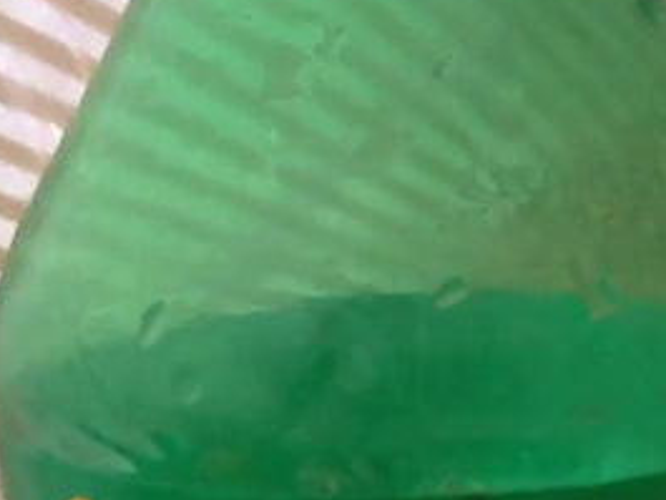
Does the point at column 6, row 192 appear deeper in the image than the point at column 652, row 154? yes
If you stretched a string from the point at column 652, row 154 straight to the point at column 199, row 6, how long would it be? The distance is about 0.032 m.
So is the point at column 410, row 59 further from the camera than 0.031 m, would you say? yes
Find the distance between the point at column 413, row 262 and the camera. 0.059 m.
